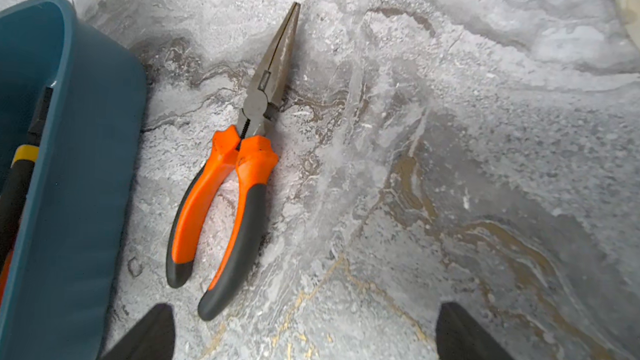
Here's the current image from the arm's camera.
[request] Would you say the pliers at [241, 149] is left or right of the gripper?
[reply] My answer: left.
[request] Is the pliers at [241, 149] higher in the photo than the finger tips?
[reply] Yes.
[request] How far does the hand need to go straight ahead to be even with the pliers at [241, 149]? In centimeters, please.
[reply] Around 9.2 centimeters to go.
